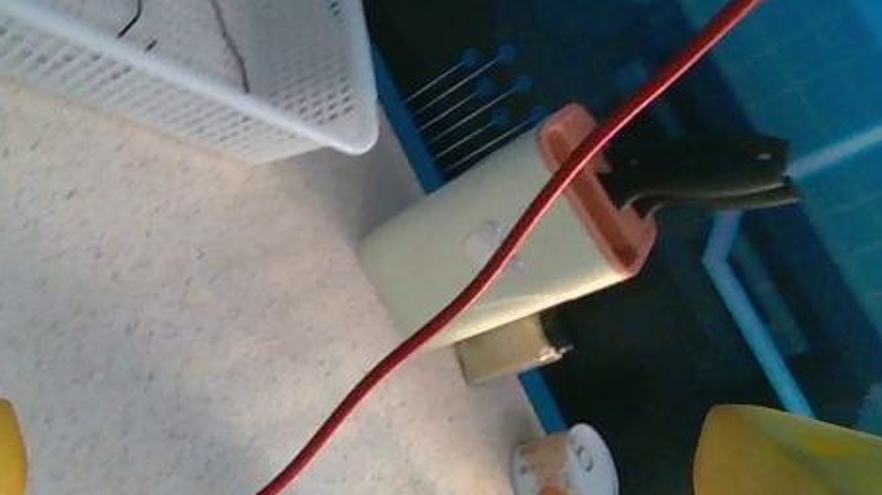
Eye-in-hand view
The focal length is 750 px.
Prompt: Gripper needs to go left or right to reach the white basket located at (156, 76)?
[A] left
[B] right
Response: A

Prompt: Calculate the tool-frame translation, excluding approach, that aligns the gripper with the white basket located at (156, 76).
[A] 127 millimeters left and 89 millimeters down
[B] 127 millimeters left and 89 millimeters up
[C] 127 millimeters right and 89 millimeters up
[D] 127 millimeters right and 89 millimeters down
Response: A

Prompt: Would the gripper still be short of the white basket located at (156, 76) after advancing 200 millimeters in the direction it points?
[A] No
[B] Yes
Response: B

